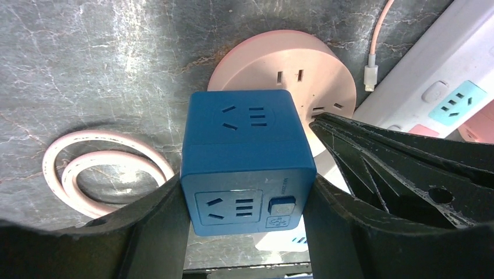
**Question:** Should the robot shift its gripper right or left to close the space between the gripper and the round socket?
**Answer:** Right

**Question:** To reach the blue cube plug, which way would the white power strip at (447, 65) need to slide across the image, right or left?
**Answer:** Left

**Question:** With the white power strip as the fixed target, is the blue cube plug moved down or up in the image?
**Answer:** Up

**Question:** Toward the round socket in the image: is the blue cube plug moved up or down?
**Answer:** Up

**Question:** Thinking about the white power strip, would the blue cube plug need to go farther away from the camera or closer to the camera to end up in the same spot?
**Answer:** Farther

